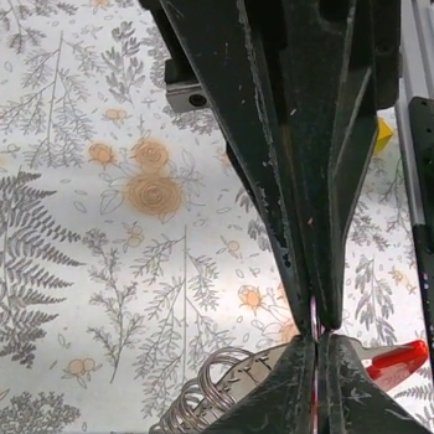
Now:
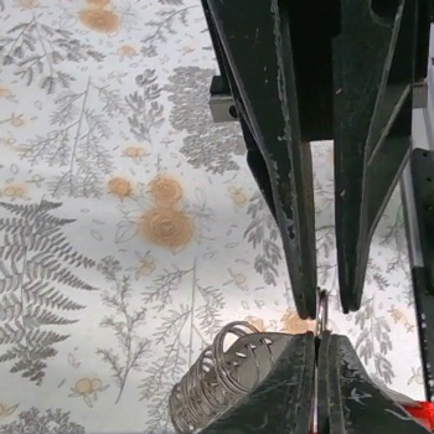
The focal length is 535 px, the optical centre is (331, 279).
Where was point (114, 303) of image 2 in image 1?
[103, 278]
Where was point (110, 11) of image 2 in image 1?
out of view
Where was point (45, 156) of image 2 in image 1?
[19, 124]
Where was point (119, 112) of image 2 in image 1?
[96, 70]
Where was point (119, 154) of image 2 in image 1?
[99, 117]
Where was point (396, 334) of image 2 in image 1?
[397, 296]
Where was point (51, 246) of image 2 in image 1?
[32, 220]
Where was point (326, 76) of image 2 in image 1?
moved
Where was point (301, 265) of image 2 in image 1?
moved
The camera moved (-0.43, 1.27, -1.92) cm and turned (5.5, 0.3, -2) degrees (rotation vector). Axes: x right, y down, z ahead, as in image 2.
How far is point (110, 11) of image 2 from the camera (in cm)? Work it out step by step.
Match in image 1: out of view, so can't triangulate
Depth by eye ≈ 58.0 cm
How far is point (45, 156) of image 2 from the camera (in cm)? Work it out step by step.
Match in image 1: (19, 124)
Lens distortion: small
Corrected for the turn = (19, 124) rotated by (-5.5, -0.3, 2) degrees = (27, 167)
Disparity in x = 27 - 45 = -18 px
Pixels from centre = 27 - 331 = -304 px
Depth = (focal length · move right - pixels from centre · move ahead) / disparity = (535 · (-0.43) - (-304) · (-1.92)) / (-18) = (-230.05 - 583.68) / (-18) = -813.73 / (-18) = 45.2 cm
